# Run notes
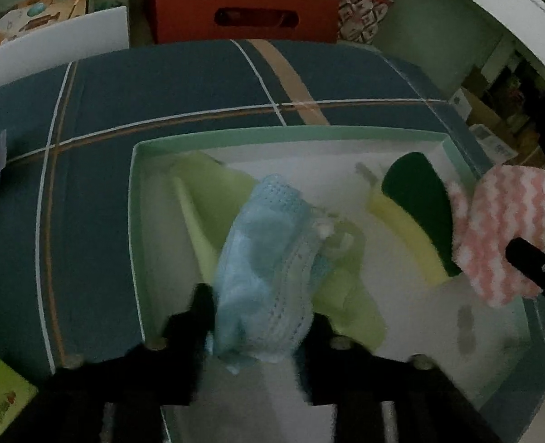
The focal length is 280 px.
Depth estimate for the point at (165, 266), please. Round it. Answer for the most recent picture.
15 cm.

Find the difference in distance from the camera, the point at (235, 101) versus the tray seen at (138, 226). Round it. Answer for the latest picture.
9 cm.

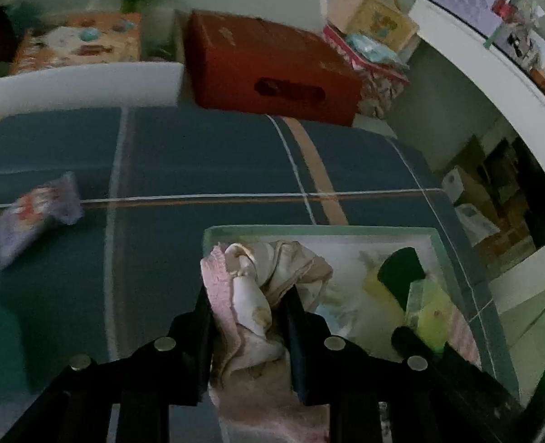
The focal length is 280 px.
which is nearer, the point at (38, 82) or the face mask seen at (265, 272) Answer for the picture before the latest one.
The face mask seen at (265, 272).

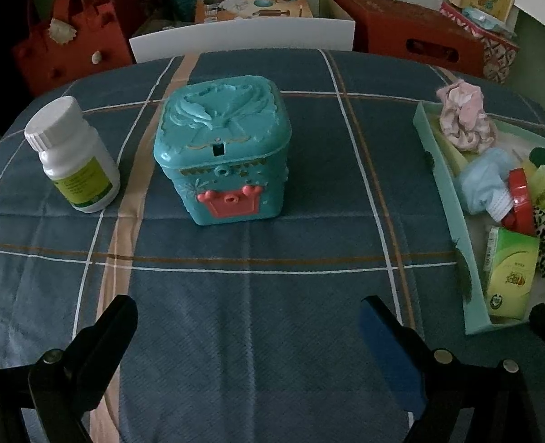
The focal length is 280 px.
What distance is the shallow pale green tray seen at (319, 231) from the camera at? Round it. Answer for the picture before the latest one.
26 cm.

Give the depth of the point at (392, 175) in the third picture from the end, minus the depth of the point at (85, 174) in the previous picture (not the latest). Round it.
-4 cm.

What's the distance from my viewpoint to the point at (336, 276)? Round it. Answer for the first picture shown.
17 cm.

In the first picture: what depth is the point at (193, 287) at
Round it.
15 cm.

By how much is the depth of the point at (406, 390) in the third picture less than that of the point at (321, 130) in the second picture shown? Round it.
34 cm.

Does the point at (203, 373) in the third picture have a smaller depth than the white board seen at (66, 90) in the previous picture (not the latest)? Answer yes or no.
Yes.

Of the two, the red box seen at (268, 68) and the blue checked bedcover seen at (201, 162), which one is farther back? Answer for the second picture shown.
The red box.

